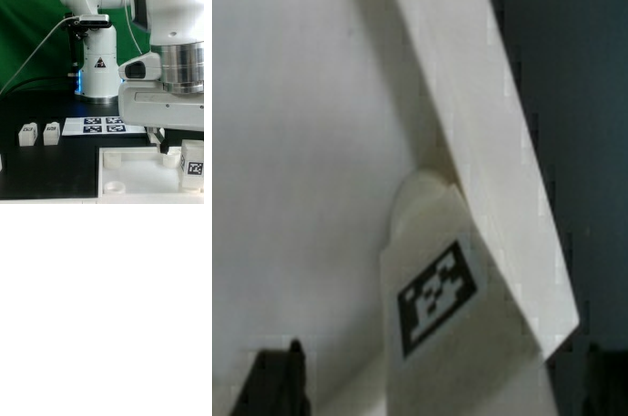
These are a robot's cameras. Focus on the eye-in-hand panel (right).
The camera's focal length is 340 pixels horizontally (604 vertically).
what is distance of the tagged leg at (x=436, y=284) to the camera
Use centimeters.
9.1
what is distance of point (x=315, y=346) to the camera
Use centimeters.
15.8
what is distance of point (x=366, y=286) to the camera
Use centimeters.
15.6
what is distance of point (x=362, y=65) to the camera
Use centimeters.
13.9
